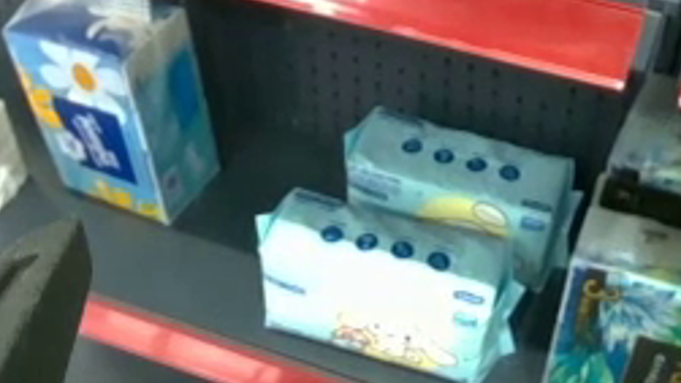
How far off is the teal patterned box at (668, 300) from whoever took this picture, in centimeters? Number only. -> 57.6
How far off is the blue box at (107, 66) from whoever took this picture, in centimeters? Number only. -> 72.8
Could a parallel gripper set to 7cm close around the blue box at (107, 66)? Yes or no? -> no
